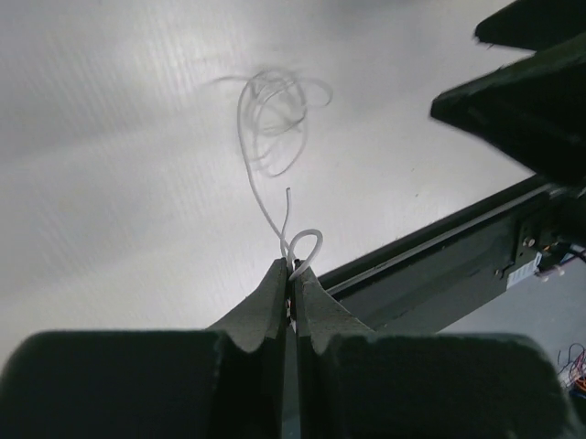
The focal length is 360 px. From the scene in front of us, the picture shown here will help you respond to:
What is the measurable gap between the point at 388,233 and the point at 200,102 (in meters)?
0.21

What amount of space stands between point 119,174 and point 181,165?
0.04 m

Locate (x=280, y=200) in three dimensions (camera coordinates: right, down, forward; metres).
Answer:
(-0.012, -0.019, 0.281)

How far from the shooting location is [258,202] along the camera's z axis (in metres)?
0.27

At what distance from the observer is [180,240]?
257 millimetres

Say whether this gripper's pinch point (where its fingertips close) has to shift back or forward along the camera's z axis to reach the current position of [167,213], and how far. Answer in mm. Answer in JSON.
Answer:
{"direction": "forward", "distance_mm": 95}

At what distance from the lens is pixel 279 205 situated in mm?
282

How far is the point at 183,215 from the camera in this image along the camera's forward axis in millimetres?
250

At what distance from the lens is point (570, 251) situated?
0.53 metres

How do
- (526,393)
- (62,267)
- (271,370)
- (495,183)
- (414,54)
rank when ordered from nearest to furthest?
(526,393) < (271,370) < (62,267) < (414,54) < (495,183)

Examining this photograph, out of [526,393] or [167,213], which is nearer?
[526,393]

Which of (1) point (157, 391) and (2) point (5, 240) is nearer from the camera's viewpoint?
(1) point (157, 391)

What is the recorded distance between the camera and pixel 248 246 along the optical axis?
0.28 meters

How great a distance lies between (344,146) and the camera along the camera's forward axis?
11.29 inches

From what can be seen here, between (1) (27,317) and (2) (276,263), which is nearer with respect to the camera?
(2) (276,263)

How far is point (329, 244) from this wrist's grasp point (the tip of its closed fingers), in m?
0.17

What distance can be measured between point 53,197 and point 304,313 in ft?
0.63

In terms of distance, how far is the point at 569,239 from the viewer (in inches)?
18.30

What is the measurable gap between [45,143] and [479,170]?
0.38 m

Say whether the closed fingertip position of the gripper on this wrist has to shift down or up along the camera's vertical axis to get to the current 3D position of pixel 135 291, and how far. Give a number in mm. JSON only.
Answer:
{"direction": "down", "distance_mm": 31}

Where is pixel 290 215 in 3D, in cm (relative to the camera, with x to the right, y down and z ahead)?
(-0.4, -0.8, 29.0)

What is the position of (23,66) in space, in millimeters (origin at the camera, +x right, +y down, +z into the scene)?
(-138, -81, 180)

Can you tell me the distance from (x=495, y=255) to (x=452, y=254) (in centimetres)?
8.1

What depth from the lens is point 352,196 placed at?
311 mm

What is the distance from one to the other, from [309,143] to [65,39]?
0.16 metres

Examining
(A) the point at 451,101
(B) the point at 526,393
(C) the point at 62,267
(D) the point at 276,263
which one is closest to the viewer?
(B) the point at 526,393

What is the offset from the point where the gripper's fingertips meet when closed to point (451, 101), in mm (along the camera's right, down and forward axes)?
(79, -78, 26)
